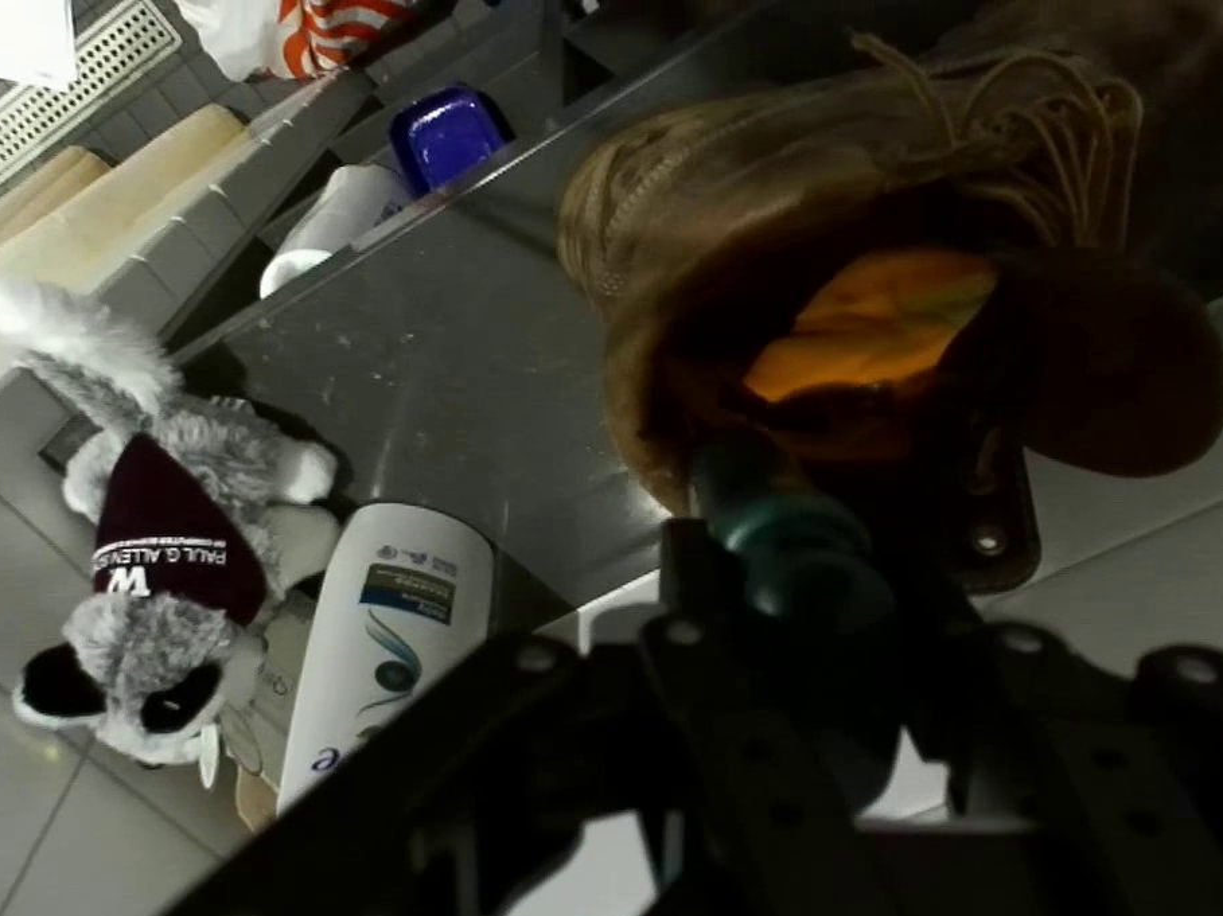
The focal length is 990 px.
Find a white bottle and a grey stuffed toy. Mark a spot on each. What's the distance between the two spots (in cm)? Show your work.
White bottle: pixel (405, 596), depth: about 41.2 cm
Grey stuffed toy: pixel (195, 486), depth: about 38.9 cm
Gap in the image plane: about 9.0 cm
Depth gap = 41.2 - 38.9 = 2.3 cm
Straight-line distance = sqrt(gap in the image plane^2 + depth gap^2) = sqrt(9.0^2 + 2.3^2) = 9.3 cm
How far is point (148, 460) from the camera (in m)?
0.38
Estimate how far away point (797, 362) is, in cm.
25.2
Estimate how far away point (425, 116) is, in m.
0.64
